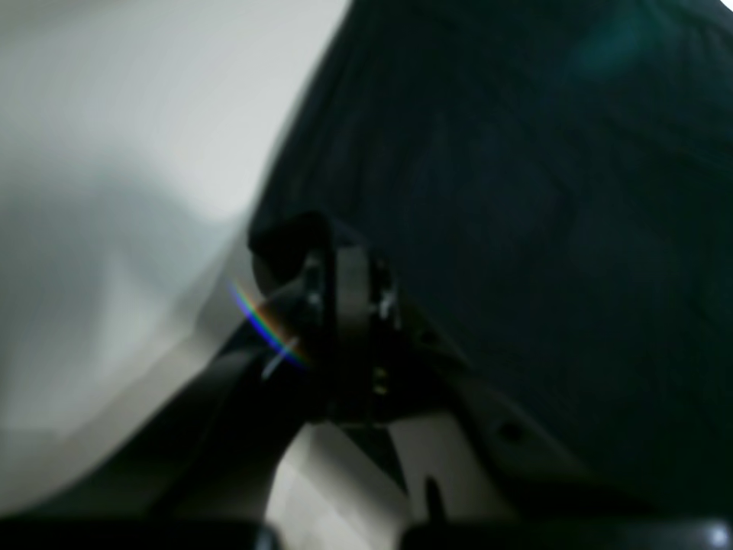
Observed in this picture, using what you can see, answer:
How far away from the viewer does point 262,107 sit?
232 millimetres

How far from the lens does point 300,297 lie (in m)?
0.09

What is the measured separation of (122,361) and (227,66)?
0.562 ft

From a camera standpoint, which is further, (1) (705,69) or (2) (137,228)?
(1) (705,69)

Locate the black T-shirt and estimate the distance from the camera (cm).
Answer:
(570, 230), 24.0 cm

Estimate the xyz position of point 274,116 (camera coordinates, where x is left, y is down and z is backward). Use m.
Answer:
(0.052, -0.089, -0.232)

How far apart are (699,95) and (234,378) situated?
0.35 m

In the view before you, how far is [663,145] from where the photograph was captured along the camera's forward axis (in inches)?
10.58

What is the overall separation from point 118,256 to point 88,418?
77 millimetres

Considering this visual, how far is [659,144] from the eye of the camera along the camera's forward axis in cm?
26.9

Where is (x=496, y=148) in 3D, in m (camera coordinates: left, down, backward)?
(-0.075, -0.073, -0.247)

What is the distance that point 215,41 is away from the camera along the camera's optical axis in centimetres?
24.0

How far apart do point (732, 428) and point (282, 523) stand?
0.23 meters

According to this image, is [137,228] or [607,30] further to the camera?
[607,30]

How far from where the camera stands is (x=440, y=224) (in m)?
0.23

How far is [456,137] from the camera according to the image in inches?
9.61

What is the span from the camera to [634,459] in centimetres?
21.1
